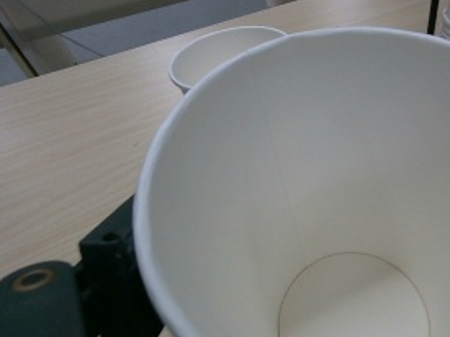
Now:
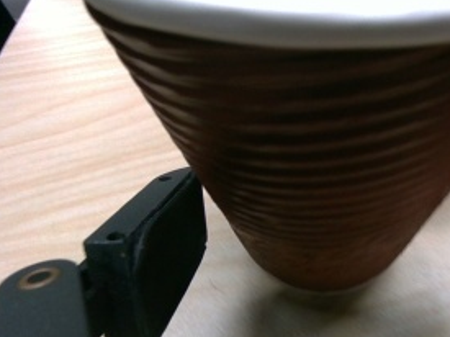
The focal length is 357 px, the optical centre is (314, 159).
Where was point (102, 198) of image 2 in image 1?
hidden
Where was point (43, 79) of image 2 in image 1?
out of view
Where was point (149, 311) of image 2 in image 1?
on the gripper
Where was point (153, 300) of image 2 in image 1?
on the gripper
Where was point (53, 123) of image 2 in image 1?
out of view
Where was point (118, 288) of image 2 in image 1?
on the gripper
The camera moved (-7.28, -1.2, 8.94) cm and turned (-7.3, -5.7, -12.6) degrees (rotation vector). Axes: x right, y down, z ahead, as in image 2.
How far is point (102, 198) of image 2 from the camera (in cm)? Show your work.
Match in image 1: hidden, so can't triangulate
Estimated depth ≈ 14.7 cm
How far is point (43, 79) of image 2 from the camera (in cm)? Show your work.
Match in image 1: out of view, so can't triangulate
Estimated depth ≈ 19.8 cm
